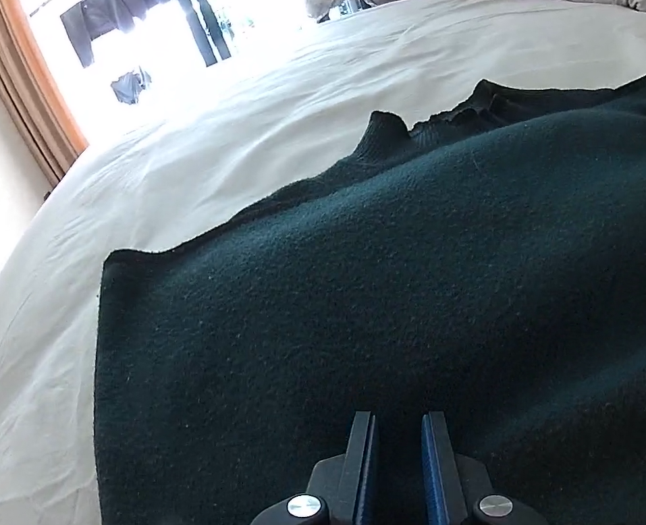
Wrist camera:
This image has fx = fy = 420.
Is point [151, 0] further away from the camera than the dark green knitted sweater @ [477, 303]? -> yes
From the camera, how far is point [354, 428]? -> about 0.102 metres
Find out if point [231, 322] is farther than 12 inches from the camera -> no
